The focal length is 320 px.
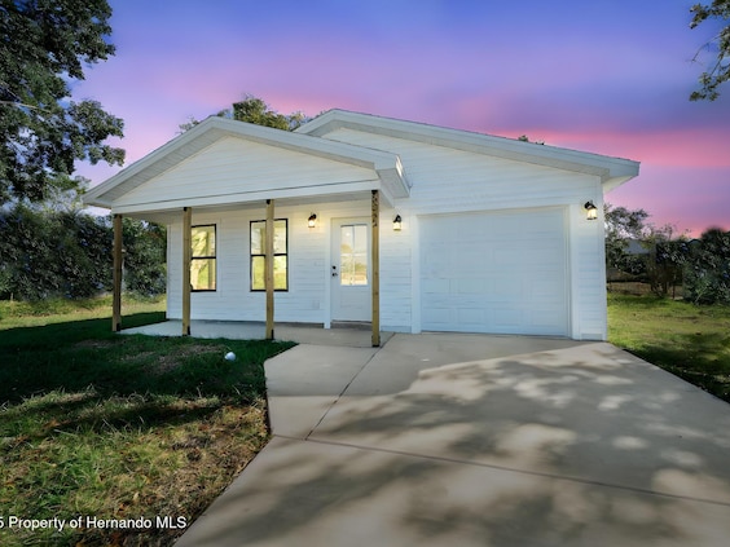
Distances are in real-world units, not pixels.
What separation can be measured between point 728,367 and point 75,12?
17254 mm

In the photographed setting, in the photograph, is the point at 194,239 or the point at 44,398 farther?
the point at 194,239

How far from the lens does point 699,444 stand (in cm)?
199

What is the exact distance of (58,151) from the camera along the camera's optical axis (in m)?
11.2

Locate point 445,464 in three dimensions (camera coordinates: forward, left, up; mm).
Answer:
(1812, -458, -1079)

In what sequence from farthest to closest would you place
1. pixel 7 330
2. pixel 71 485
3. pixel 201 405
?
pixel 7 330 → pixel 201 405 → pixel 71 485

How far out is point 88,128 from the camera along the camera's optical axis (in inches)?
450

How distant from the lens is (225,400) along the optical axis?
2842mm

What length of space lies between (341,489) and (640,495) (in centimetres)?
144

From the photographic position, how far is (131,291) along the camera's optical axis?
1313 centimetres

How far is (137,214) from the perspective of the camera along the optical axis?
6667mm

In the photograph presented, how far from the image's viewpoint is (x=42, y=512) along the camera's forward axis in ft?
5.08

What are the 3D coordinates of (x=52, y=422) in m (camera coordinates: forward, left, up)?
(2.47, 2.34, -1.11)

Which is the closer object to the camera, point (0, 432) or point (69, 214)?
point (0, 432)

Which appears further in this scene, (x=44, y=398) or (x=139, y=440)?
(x=44, y=398)

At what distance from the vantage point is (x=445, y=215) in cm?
602

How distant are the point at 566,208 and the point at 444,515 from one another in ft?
18.0

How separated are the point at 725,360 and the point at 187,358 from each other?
6800mm

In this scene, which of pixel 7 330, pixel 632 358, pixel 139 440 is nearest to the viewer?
pixel 139 440

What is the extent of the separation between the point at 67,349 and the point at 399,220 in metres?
5.51

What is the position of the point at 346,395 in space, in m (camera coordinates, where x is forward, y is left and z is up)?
(2.94, 0.17, -1.10)

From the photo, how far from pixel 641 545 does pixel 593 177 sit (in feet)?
17.8

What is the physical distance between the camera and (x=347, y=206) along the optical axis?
6.59m
